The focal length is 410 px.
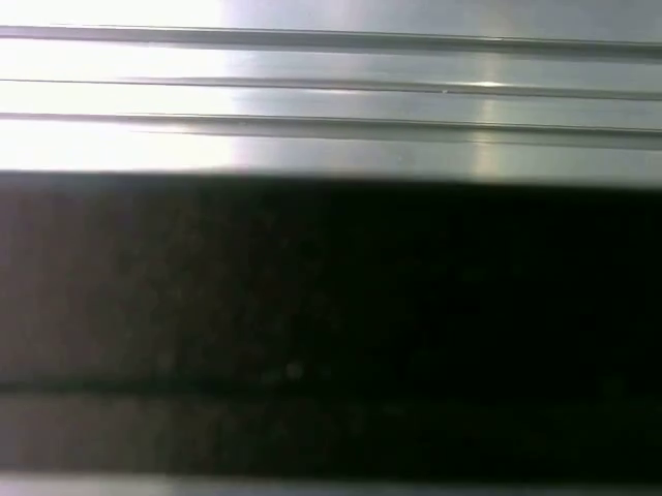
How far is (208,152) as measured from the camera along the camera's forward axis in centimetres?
18.5

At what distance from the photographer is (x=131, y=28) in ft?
0.597

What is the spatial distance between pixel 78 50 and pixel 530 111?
20.6 cm

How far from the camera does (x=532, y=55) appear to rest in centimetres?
18.4

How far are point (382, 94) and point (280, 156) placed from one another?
5.4 cm

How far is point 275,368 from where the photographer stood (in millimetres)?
167

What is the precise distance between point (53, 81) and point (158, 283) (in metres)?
0.107

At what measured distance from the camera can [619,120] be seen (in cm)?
18.3

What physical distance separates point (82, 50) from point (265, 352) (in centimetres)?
15.8

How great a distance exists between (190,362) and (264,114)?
0.113 metres

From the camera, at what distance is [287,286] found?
168mm

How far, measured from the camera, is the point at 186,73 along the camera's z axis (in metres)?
0.184

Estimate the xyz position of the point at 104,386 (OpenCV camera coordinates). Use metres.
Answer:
(-0.094, 0.056, 0.169)

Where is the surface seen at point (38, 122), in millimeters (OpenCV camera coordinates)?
(-132, -60, 184)

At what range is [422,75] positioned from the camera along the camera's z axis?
18.5 cm

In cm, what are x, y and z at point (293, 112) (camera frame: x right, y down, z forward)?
(-1.7, -6.4, 18.5)

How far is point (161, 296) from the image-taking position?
16.9 cm

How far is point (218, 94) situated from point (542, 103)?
147mm
